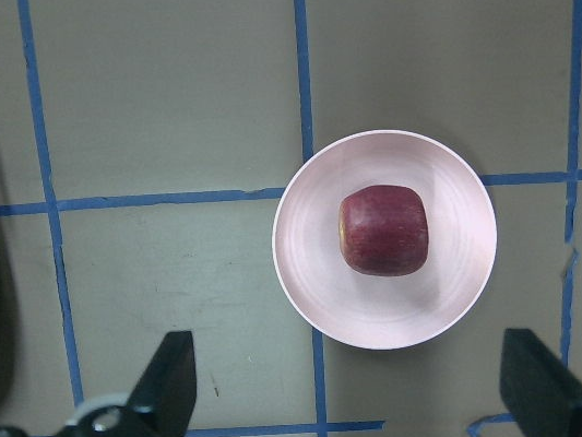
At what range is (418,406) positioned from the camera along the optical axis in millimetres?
504

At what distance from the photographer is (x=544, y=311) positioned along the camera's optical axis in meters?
0.482

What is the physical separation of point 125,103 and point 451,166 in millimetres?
295

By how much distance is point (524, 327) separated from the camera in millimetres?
485

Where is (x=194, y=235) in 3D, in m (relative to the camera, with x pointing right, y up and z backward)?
(-0.090, -0.016, -0.482)

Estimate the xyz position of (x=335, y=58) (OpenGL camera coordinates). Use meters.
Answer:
(0.040, 0.141, -0.450)

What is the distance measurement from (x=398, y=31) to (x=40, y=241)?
380mm

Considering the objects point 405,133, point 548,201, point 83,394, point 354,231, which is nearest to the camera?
point 354,231

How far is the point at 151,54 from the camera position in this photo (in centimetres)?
45.5

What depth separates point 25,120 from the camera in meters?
0.469

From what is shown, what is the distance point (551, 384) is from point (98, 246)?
0.445m

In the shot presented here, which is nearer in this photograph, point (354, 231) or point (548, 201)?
point (354, 231)

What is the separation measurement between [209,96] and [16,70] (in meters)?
0.171

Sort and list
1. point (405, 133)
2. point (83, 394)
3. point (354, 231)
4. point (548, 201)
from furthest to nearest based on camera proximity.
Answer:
point (83, 394) → point (548, 201) → point (405, 133) → point (354, 231)

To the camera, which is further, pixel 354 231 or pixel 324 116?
pixel 324 116

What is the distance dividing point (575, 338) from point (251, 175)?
1.148ft

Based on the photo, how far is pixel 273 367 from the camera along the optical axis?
503 millimetres

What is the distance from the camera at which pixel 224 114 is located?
1.515ft

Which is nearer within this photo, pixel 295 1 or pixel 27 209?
pixel 295 1

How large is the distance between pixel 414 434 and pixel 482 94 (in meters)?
0.337

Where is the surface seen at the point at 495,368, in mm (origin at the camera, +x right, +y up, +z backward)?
(201, -148, -494)

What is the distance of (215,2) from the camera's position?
0.446 metres

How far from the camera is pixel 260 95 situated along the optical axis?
45.8 cm
